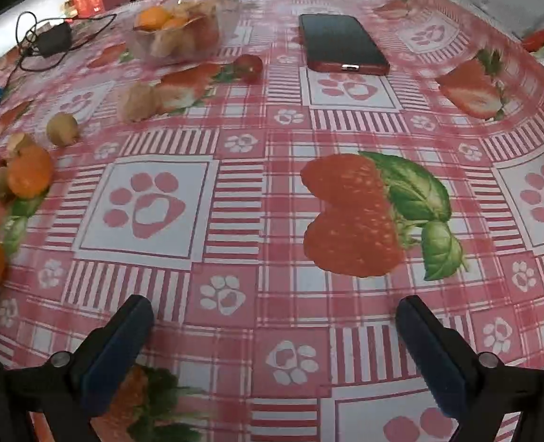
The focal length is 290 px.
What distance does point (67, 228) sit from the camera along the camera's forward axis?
13.7 centimetres

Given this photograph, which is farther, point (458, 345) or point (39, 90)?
point (39, 90)

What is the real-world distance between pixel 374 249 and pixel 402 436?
84 mm

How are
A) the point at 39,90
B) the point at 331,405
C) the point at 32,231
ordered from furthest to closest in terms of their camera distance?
the point at 39,90
the point at 32,231
the point at 331,405

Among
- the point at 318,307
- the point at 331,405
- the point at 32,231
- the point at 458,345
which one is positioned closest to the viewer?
the point at 458,345

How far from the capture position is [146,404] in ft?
0.298

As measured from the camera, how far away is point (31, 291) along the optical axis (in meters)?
0.115

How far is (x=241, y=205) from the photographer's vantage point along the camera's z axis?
0.474ft

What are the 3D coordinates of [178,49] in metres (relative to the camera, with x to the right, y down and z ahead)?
(-0.084, -0.152, 0.220)

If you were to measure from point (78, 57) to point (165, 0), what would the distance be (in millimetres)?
258

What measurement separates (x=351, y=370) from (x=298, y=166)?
0.106m

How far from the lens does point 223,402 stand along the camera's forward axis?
0.307ft

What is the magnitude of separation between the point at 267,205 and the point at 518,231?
0.147 metres

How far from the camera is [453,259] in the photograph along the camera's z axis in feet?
0.401

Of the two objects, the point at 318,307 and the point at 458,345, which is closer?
the point at 458,345

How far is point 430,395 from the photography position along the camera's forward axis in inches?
3.52

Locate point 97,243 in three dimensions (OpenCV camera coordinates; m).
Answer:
(-0.090, 0.012, 0.132)

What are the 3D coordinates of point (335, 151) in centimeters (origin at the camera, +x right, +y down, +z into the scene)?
(3.7, -4.0, 16.4)

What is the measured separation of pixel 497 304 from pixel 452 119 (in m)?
0.145

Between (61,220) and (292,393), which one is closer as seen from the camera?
(292,393)

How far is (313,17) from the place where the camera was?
0.289m

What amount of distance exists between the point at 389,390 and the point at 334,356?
1.07 inches

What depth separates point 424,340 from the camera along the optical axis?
0.081 metres
